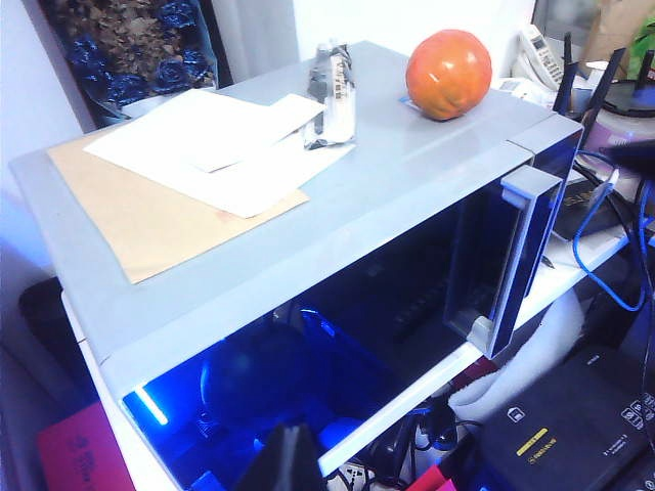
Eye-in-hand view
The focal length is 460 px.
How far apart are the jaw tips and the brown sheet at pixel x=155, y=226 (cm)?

28.7

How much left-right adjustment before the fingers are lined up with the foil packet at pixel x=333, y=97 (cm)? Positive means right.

0.2

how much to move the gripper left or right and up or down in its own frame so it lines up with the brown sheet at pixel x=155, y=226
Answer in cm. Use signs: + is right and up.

(-12.8, -7.6)

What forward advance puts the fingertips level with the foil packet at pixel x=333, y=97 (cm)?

42.3

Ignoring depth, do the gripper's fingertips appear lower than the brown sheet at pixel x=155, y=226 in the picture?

yes

